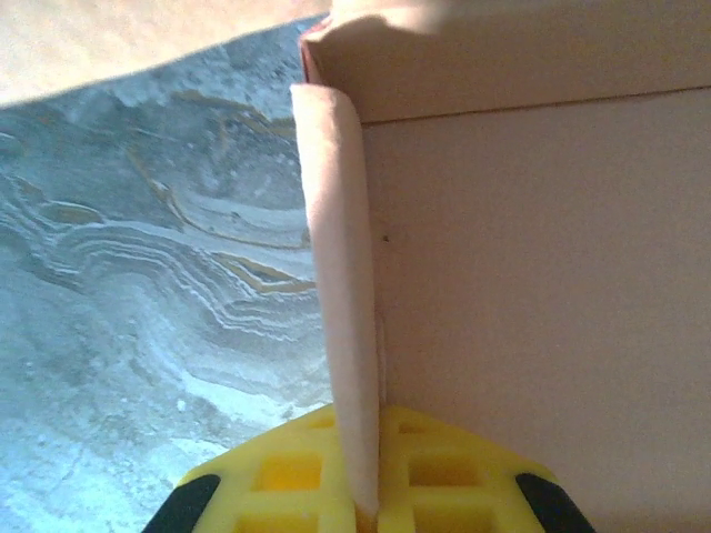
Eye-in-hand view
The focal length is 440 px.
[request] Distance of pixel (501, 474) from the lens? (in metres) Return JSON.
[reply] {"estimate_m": 0.062}
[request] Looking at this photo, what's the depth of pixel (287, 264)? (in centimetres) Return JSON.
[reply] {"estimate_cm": 11.1}
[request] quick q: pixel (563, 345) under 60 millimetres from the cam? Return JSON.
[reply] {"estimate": false}
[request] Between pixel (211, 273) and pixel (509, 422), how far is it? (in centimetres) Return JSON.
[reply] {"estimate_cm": 8.2}
